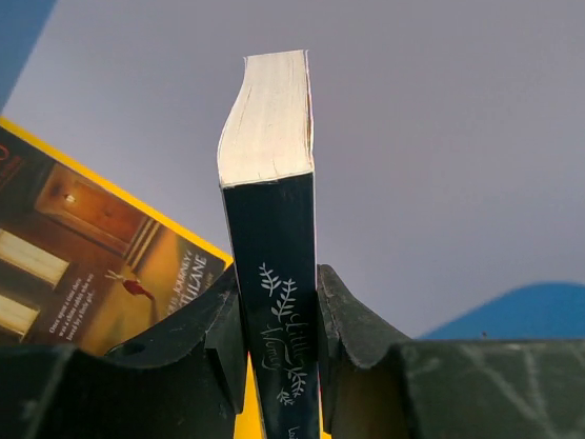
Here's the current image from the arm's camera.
[request] Can you estimate how far the surface at (181, 350) is from the surface at (316, 407)?
[reply] 80mm
[request] Can you estimate how far the surface at (394, 272) is from the surface at (451, 237)?
[reply] 107mm
[request] Can you estimate how far the surface at (129, 135) is from the surface at (35, 83)?
[reply] 120mm
[request] Is the surface at (181, 350) farther from the camera than the surface at (394, 272), or is it the other way around?
[reply] the surface at (394, 272)
[request] Now determine: the surface at (35, 83) or the surface at (451, 237), which is farther from the camera?
[reply] the surface at (451, 237)
